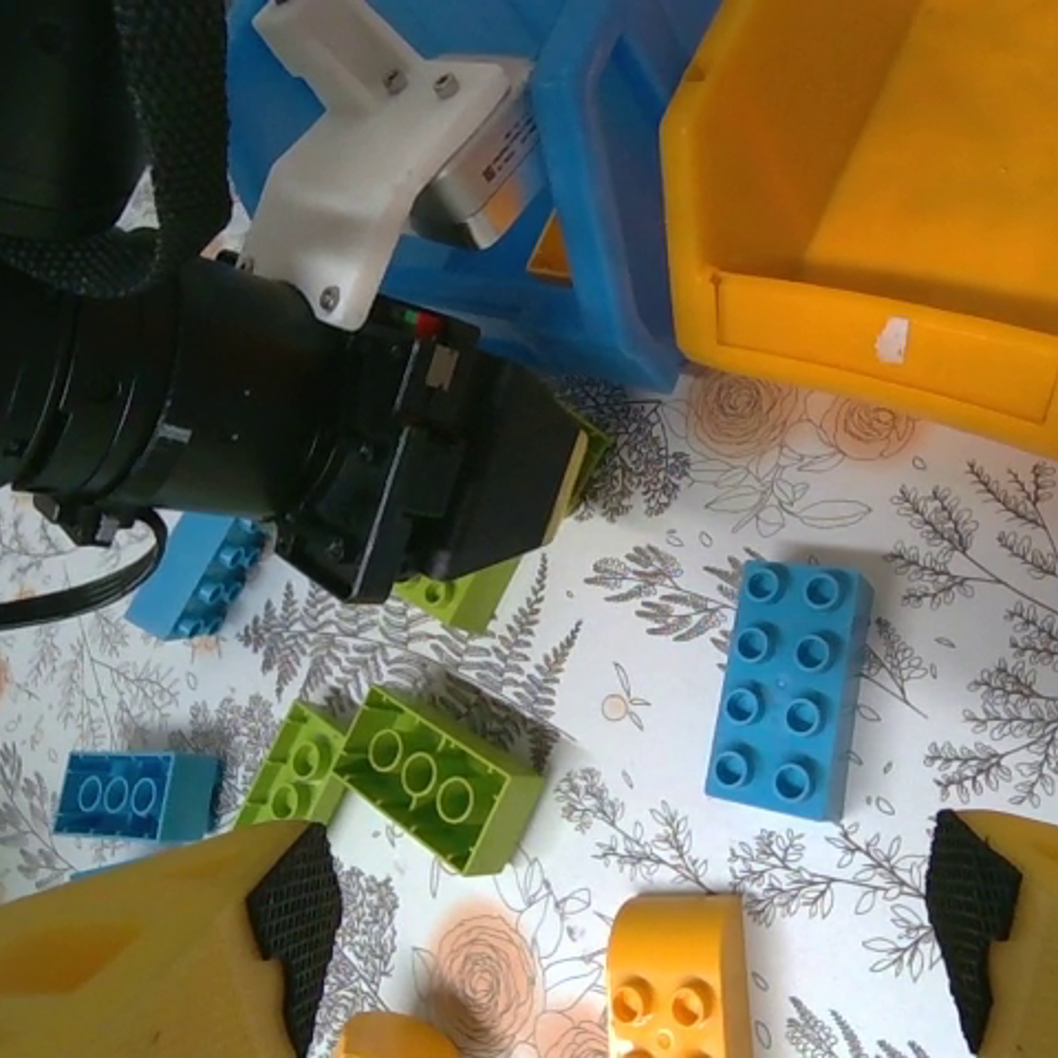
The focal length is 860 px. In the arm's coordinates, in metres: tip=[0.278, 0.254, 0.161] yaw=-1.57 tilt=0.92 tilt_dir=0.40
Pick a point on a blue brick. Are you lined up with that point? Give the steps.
Blue brick: at (783, 732)
Where the gripper would land if it went straight down: (895, 861)
Offset right in the image ~ -0.020 m
Offset up in the image ~ 0.031 m
Image right, in the arm's axes = (cos(yaw), sin(yaw)) = (cos(-1.57), sin(-1.57)) = (0.001, -1.000)
Image up, in the arm's axes = (-sin(yaw), cos(yaw)) = (1.000, 0.001)
Move = offset right * image right + offset up * image up = -0.020 * (0.001, -1.000) + 0.031 * (1.000, 0.001) = (0.031, 0.020) m
Target = tip + move = (0.278, 0.254) + (0.031, 0.020) = (0.309, 0.274) m
Length of the move = sqrt(0.031**2 + 0.020**2) = 0.037 m
Lined up (within 0.02 m)? 0.037 >= 0.02, so no
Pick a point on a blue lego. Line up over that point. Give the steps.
Blue lego: at (181, 605)
Where the gripper would land if it went straight down: (895, 861)
Offset right in the image ~ -0.246 m
Offset up in the image ~ 0.096 m
Image right, in the arm's axes = (cos(yaw), sin(yaw)) = (cos(-1.57), sin(-1.57)) = (0.001, -1.000)
Image up, in the arm's axes = (-sin(yaw), cos(yaw)) = (1.000, 0.001)
Move = offset right * image right + offset up * image up = -0.246 * (0.001, -1.000) + 0.096 * (1.000, 0.001) = (0.096, 0.246) m
Target = tip + move = (0.278, 0.254) + (0.096, 0.246) = (0.374, 0.500) m
Length of the move = sqrt(0.096**2 + 0.246**2) = 0.264 m
Lined up before moving (within 0.02 m)? 0.264 >= 0.02, so no
